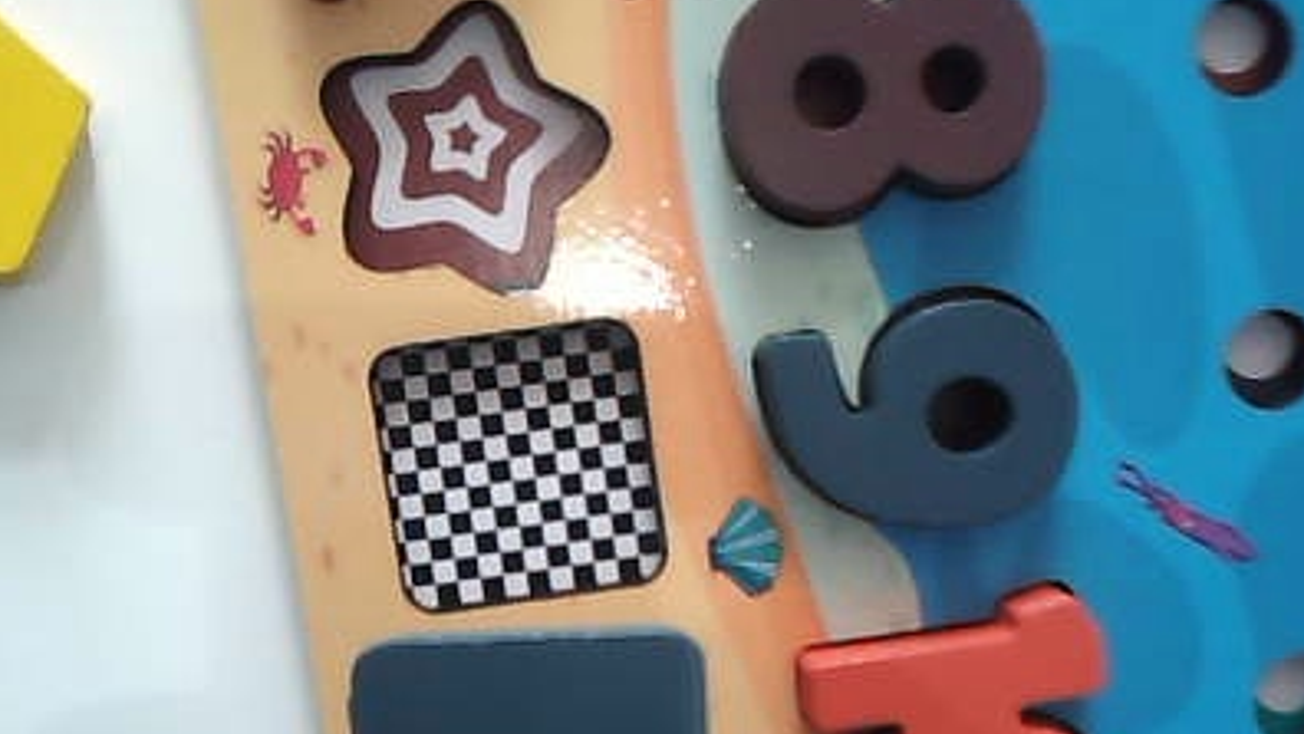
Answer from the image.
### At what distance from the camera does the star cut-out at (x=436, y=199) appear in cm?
18.6

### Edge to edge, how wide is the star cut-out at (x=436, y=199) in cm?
3.1

